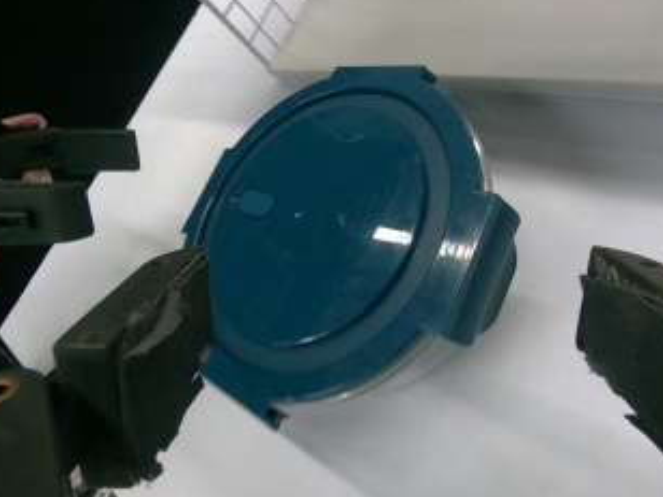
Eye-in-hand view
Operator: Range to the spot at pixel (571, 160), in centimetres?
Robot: 21.0
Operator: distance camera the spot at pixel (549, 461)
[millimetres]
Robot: 173
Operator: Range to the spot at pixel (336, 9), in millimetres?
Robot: 331
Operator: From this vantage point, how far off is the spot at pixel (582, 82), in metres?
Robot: 0.209
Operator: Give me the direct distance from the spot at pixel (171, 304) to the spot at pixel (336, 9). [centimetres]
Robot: 31.0
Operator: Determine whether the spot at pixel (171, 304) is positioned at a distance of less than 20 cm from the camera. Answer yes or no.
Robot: Yes
